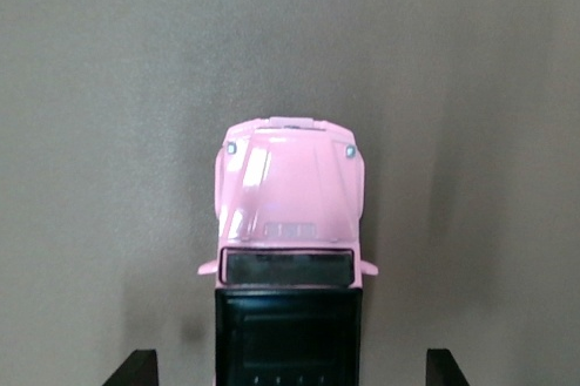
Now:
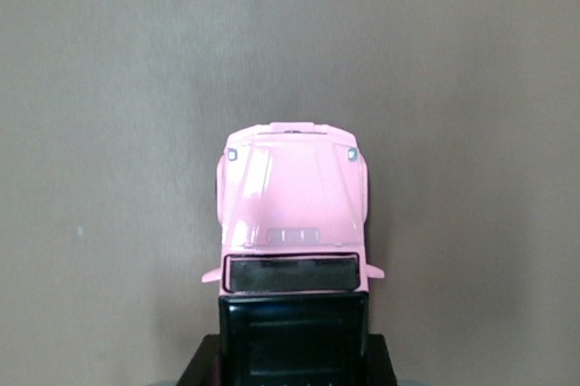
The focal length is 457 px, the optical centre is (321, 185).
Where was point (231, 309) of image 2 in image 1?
moved
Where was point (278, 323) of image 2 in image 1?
moved
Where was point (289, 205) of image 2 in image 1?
moved
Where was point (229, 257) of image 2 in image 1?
moved
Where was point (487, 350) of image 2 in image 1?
out of view
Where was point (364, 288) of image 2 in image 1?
moved
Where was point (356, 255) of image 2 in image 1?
moved
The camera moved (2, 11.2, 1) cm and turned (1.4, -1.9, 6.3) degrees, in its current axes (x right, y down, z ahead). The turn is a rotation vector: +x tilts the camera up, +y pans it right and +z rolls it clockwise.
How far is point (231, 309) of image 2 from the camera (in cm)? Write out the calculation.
Same point in image 1: it moved, so can't triangulate
Depth ≈ 13.1 cm
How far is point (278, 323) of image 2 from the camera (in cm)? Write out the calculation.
Same point in image 1: it moved, so can't triangulate
Depth ≈ 13.2 cm
